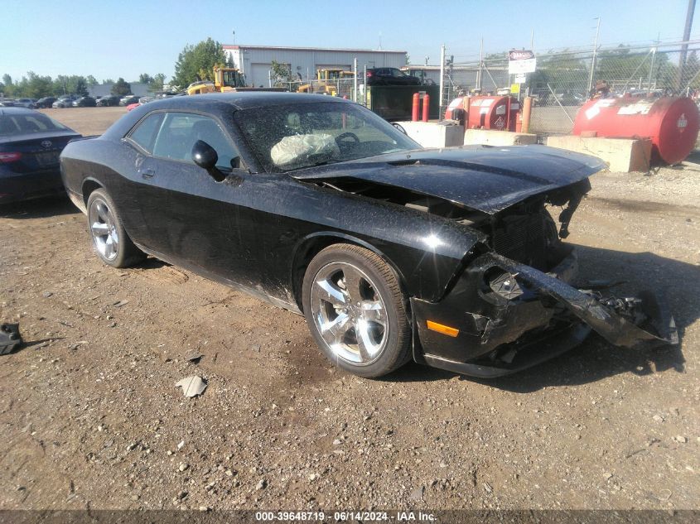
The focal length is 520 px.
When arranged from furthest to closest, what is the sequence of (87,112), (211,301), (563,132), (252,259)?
(87,112) → (563,132) → (211,301) → (252,259)

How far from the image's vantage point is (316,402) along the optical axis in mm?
2924

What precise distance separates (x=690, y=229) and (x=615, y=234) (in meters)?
0.91

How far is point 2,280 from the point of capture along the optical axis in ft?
16.4

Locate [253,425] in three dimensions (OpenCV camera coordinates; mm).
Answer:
(-509, 869, 2740)

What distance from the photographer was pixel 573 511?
83.4 inches

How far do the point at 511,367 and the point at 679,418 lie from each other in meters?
0.90

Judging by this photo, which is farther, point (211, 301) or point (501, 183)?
point (211, 301)

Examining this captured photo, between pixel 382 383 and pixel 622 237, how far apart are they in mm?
3920

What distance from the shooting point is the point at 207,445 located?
2.60 meters

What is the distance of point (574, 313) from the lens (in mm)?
2508

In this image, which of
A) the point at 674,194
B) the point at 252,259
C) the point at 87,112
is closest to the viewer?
the point at 252,259

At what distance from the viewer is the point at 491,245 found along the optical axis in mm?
2912

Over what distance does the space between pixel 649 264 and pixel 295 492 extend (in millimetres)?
4003

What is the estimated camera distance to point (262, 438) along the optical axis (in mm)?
2641

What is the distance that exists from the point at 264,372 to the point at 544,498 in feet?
5.74

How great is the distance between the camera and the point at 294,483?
2.33 metres

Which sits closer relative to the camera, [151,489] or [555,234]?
[151,489]

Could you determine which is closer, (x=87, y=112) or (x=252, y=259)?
(x=252, y=259)

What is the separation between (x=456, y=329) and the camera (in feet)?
8.57

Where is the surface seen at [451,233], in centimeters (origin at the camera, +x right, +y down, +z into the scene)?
(50, -14, 257)

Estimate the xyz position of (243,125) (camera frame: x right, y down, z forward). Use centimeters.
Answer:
(-75, -97, 367)

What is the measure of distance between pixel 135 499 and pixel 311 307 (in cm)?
143
